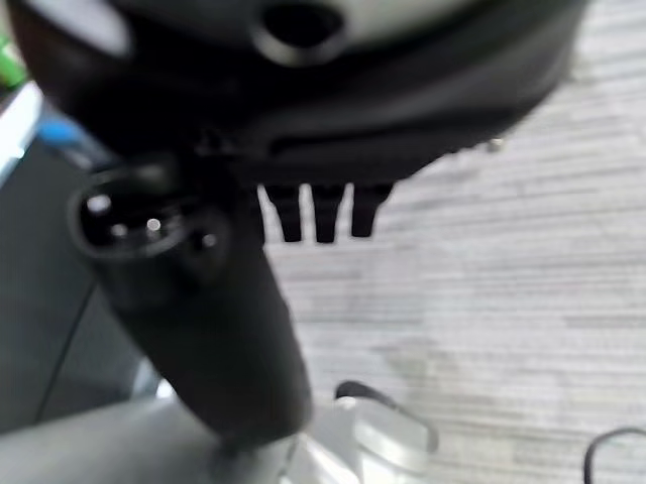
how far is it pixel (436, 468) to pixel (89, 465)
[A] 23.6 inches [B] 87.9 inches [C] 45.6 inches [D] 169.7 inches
[A] 23.6 inches

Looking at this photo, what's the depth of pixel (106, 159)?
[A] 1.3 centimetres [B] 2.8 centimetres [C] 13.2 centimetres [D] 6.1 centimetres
[D] 6.1 centimetres

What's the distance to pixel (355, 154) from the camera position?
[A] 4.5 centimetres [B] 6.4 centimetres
[B] 6.4 centimetres

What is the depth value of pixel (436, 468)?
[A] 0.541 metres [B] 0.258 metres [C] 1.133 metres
[A] 0.541 metres

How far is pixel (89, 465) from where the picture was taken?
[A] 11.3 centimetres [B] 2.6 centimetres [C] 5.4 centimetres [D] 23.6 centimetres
[A] 11.3 centimetres

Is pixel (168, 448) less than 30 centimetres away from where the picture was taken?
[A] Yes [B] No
[A] Yes

